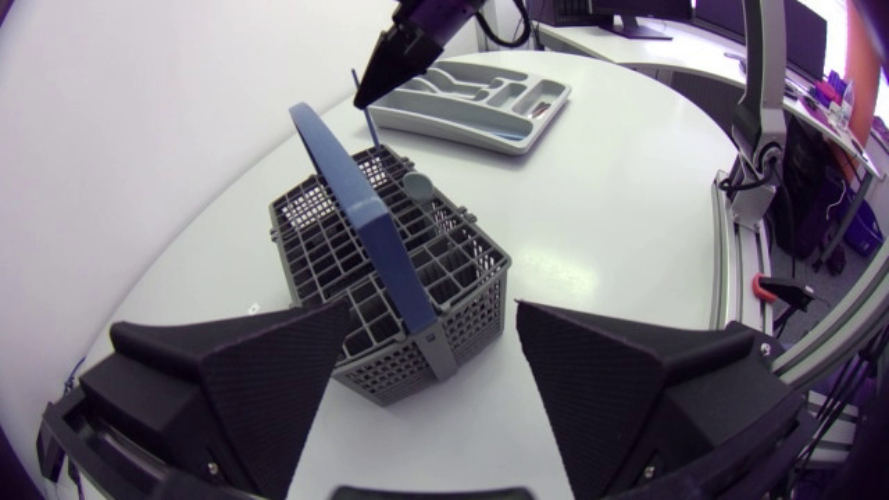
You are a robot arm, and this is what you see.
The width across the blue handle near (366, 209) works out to 17 millimetres.
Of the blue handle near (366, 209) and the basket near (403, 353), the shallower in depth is the blue handle.
